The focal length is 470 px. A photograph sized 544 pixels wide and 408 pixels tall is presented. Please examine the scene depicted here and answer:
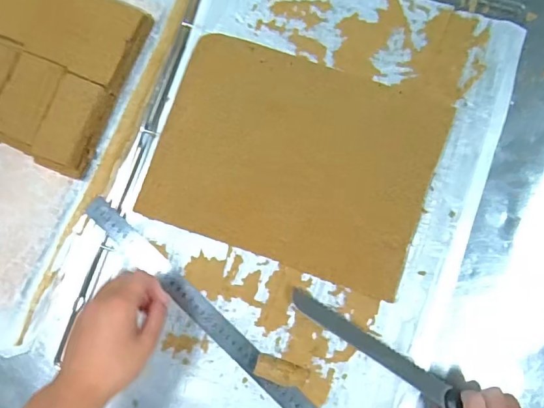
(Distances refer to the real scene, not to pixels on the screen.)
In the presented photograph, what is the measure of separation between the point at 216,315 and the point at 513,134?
0.420 m

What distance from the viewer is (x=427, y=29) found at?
574 mm

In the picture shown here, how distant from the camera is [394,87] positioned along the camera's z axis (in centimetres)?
55.9

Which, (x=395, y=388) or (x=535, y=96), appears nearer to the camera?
(x=395, y=388)

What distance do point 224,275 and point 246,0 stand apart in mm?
341

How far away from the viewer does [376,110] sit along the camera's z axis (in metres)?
0.552

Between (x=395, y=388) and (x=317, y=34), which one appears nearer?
(x=395, y=388)

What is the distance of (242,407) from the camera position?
54.1 centimetres

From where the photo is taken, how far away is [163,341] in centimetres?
55.4

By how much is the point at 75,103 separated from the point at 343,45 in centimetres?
33.5

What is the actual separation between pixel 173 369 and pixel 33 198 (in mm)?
276

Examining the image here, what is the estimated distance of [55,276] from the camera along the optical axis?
0.581 meters

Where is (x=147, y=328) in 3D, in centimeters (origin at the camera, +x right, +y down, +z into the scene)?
(-12.1, 12.2, 46.1)

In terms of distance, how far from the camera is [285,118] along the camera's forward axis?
0.558 metres

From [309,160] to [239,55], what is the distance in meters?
0.150

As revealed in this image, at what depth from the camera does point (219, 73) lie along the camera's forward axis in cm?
55.9

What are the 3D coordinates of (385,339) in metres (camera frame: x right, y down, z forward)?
(0.129, 0.155, 0.538)

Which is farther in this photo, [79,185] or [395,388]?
[79,185]

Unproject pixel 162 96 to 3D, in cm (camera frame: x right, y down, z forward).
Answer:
(-14.0, -13.7, 60.1)

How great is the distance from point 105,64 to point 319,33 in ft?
0.873

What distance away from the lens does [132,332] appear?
0.441 metres
